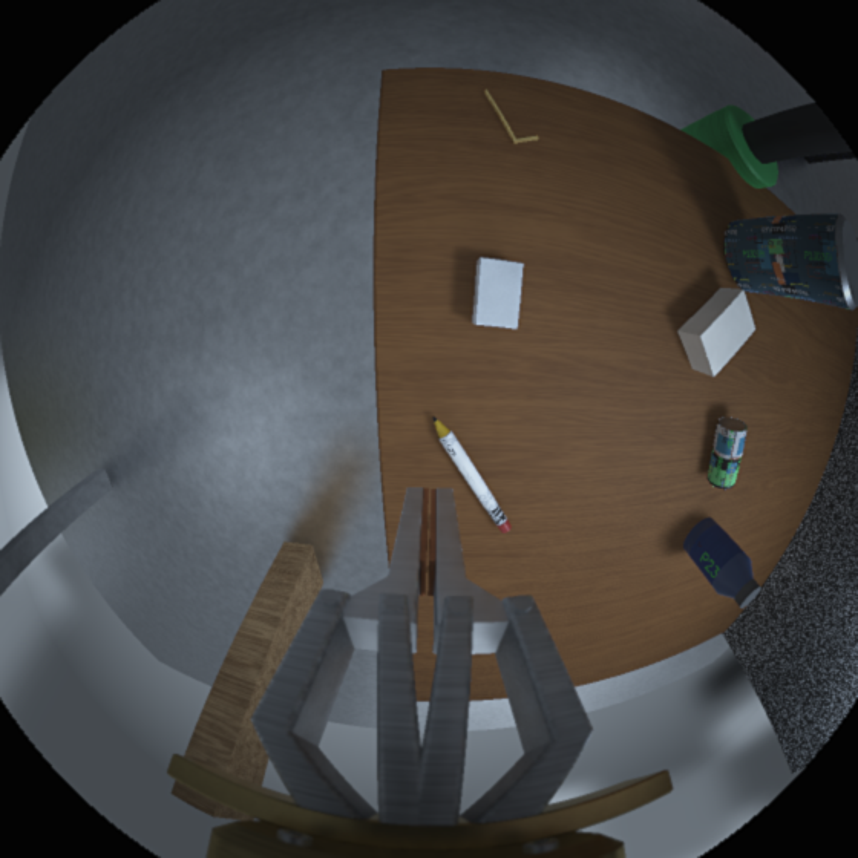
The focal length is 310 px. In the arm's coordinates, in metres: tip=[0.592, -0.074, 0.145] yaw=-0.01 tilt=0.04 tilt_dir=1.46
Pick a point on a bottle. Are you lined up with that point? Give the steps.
Bottle: pixel (722, 561)
Spot straight below the gripper: (431, 413)
Error right in the image ≈ 0.302 m
Error up in the image ≈ -0.124 m
Image right, in the arm's axes = (cos(yaw), sin(yaw)) = (cos(-0.01), sin(-0.01)) = (1.000, -0.010)
Image up, in the arm's axes = (-sin(yaw), cos(yaw)) = (0.010, 1.000)
Move = error right × image right + error up × image up = 0.302 × (1.000, -0.010) + (-0.124) × (0.010, 1.000) = (0.301, -0.127) m
Target = tip + move = (0.592, -0.074) + (0.301, -0.127) = (0.893, -0.201) m
Distance to move = √(0.301² + (-0.127)²) = 0.327 m
Lined up (within 0.02 m)? 0.327 ≥ 0.02, so no
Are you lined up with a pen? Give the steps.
Pen: pixel (472, 475)
Spot straight below the gripper: (431, 413)
Error right in the image ≈ 0.029 m
Error up in the image ≈ -0.043 m
Image right, in the arm's axes = (cos(yaw), sin(yaw)) = (cos(-0.01), sin(-0.01)) = (1.000, -0.010)
Image up, in the arm's axes = (-sin(yaw), cos(yaw)) = (0.010, 1.000)
Move = error right × image right + error up × image up = 0.029 × (1.000, -0.010) + (-0.043) × (0.010, 1.000) = (0.029, -0.043) m
Target = tip + move = (0.592, -0.074) + (0.029, -0.043) = (0.621, -0.117) m
Distance to move = √(0.029² + (-0.043)²) = 0.052 m
Lined up (within 0.02 m)? 0.052 ≥ 0.02, so no
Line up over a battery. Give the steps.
Battery: pixel (727, 452)
Spot straight below the gripper: (431, 413)
Error right in the image ≈ 0.267 m
Error up in the image ≈ -0.016 m
Image right, in the arm's axes = (cos(yaw), sin(yaw)) = (cos(-0.01), sin(-0.01)) = (1.000, -0.010)
Image up, in the arm's axes = (-sin(yaw), cos(yaw)) = (0.010, 1.000)
Move = error right × image right + error up × image up = 0.267 × (1.000, -0.010) + (-0.016) × (0.010, 1.000) = (0.267, -0.019) m
Target = tip + move = (0.592, -0.074) + (0.267, -0.019) = (0.859, -0.093) m
Distance to move = √(0.267² + (-0.019)²) = 0.268 m
Lined up to begin with (within 0.02 m)? 0.268 ≥ 0.02, so no
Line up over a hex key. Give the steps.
Hex key: pixel (506, 124)
Spot straight below the gripper: (431, 413)
Error right in the image ≈ 0.043 m
Error up in the image ≈ 0.204 m
Image right, in the arm's axes = (cos(yaw), sin(yaw)) = (cos(-0.01), sin(-0.01)) = (1.000, -0.010)
Image up, in the arm's axes = (-sin(yaw), cos(yaw)) = (0.010, 1.000)
Move = error right × image right + error up × image up = 0.043 × (1.000, -0.010) + 0.204 × (0.010, 1.000) = (0.045, 0.204) m
Target = tip + move = (0.592, -0.074) + (0.045, 0.204) = (0.637, 0.130) m
Distance to move = √(0.045² + 0.204²) = 0.209 m
Lined up to begin with (within 0.02 m)? 0.209 ≥ 0.02, so no
